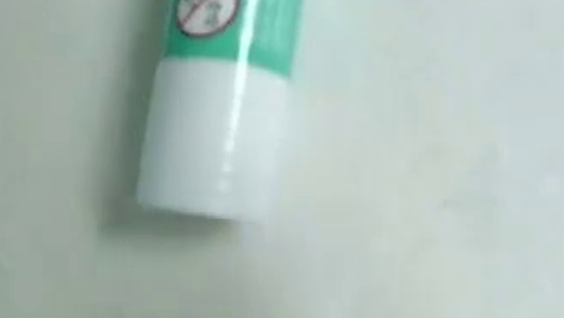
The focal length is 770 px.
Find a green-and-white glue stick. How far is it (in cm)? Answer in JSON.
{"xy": [233, 29], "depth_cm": 13.0}
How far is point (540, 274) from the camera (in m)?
0.135
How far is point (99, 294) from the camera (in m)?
0.141
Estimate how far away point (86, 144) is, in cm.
14.2
